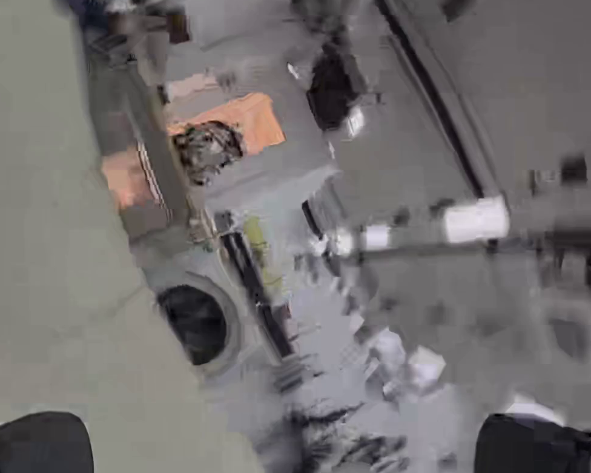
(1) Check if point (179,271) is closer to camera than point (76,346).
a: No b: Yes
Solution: a
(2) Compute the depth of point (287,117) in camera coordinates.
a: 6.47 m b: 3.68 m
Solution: a
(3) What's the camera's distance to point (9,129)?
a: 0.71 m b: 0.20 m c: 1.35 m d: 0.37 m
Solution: d
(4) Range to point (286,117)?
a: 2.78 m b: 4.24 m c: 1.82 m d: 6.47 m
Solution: d
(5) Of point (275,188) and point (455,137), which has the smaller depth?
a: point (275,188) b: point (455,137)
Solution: b
